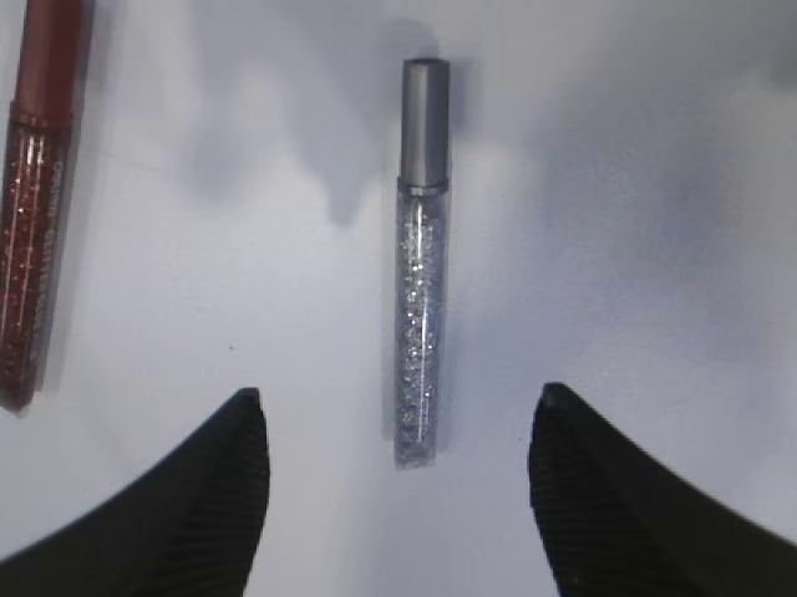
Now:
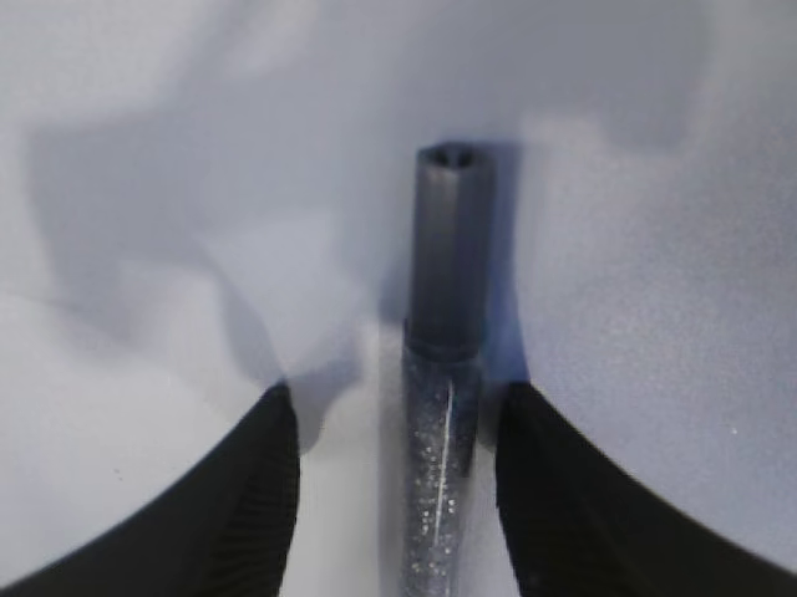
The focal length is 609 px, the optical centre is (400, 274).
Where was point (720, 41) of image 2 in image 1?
out of view
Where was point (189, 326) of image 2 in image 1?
[251, 187]
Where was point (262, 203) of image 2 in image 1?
[301, 96]
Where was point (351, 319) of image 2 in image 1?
[357, 179]
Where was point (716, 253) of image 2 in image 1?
[584, 126]
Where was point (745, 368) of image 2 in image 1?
[613, 210]
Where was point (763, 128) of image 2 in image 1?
[602, 41]
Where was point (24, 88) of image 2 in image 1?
[160, 22]
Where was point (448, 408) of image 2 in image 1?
[420, 231]
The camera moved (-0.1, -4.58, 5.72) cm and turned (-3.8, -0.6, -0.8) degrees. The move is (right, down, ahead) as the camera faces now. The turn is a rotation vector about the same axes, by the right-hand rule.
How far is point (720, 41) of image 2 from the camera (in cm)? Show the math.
In image 1: out of view, so can't triangulate
Estimated depth ≈ 8.5 cm
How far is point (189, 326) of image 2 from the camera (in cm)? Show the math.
In image 1: (251, 187)
Lens distortion: small
Without the rotation = (251, 187) rotated by (3.8, 0.6, 0.8) degrees = (258, 144)
Shift in y = 144 - 326 = -182 px
Pixels from centre = 144 - 274 = -130 px
Depth = (focal length · move down - pixels from centre · move ahead) / shift = (609 · (-4.58) - (-130) · 5.72) / (-182) = (-2789.22 - (-743.6)) / (-182) = -2045.62 / (-182) = 11.2 cm
